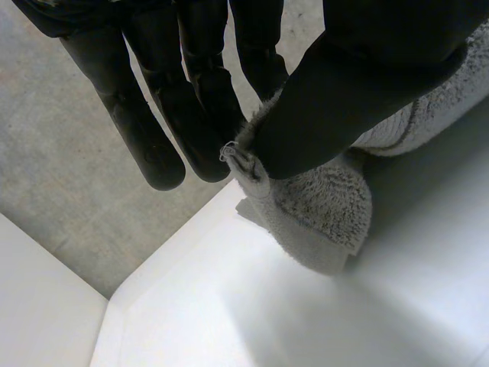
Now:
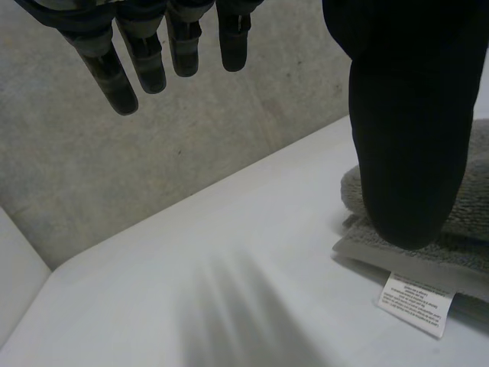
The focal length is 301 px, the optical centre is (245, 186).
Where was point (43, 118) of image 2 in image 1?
[57, 144]
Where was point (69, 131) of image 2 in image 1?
[86, 151]
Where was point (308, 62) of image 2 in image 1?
[309, 12]
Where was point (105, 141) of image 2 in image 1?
[124, 151]
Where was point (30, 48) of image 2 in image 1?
[26, 75]
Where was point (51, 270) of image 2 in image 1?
[107, 298]
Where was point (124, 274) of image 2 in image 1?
[187, 276]
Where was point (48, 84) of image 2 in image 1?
[53, 107]
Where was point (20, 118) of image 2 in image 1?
[35, 150]
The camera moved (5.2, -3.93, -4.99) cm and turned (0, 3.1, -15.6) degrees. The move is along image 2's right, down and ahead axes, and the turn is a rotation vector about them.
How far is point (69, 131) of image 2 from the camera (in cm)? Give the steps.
In image 1: (86, 151)
Lens distortion: small
Corrected for the turn = (86, 151) rotated by (0, -3.1, 15.6) degrees = (81, 105)
Shift in y = 105 - 131 = -26 px
Pixels from centre = 105 - 186 = -81 px
Depth = (focal length * move down - pixels from centre * move ahead) / shift = (301 * (-3.93) - (-81) * (-4.99)) / (-26) = (-1182.93 - 404.19) / (-26) = -1587.12 / (-26) = 61.0 cm
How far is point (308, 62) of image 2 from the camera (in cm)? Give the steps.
In image 1: (309, 12)
Lens distortion: small
Corrected for the turn = (309, 12) rotated by (0, -3.1, 15.6) degrees = (336, 36)
Shift in x = 336 - 308 = 28 px
Pixels from centre = 336 - 245 = 91 px
Depth = (focal length * move right - pixels from centre * move ahead) / shift = (301 * 5.2 - 91 * (-4.99)) / 28 = (1565.2 - (-454.09)) / 28 = 2019.29 / 28 = 72.1 cm
